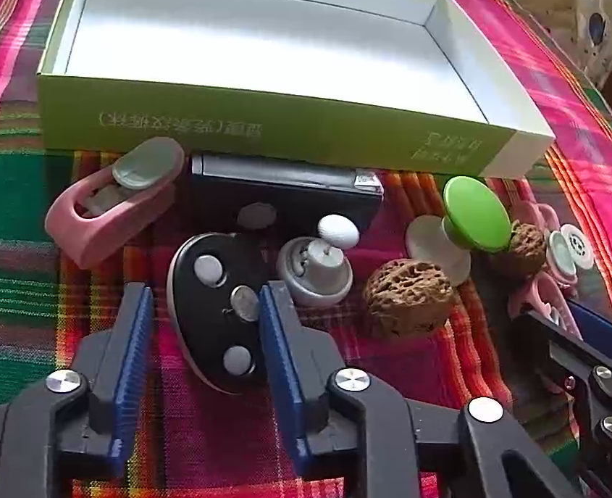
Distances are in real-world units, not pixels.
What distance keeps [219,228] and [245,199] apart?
1.5 cm

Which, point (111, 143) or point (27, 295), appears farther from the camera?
point (111, 143)

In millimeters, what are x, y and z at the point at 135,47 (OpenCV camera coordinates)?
(-79, -95, 185)

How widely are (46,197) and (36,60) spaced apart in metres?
0.080

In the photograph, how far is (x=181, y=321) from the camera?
11.4 centimetres

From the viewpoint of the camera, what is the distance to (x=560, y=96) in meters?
0.336

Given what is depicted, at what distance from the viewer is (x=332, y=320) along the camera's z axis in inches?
5.98

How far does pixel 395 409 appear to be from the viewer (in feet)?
0.258

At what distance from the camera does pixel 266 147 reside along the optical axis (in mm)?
166

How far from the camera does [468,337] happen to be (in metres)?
0.168

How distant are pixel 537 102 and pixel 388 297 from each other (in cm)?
25.2

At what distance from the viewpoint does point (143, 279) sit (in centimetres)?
13.5

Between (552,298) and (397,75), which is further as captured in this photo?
(397,75)

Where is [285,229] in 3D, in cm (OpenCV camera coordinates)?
(-0.7, -0.7, 15.1)

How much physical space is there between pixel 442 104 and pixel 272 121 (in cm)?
13.5

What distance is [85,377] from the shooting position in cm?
7.8

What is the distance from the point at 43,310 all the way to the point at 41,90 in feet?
0.235

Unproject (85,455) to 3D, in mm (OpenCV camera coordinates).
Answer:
(-35, 37, 64)

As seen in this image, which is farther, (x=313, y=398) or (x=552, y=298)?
(x=552, y=298)

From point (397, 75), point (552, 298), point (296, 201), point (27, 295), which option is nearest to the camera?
point (27, 295)

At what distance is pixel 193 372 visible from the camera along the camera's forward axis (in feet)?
0.413

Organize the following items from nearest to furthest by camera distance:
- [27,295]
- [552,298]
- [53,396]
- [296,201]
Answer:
[53,396], [27,295], [296,201], [552,298]

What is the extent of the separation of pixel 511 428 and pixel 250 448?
7.6 centimetres
